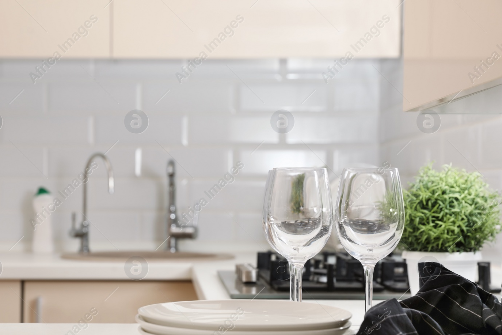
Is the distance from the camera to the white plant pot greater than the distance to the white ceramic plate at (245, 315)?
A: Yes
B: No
A
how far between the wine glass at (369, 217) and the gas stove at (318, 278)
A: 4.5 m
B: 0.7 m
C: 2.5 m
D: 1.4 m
B
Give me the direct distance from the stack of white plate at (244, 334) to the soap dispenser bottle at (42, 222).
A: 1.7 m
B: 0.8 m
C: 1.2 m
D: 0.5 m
A
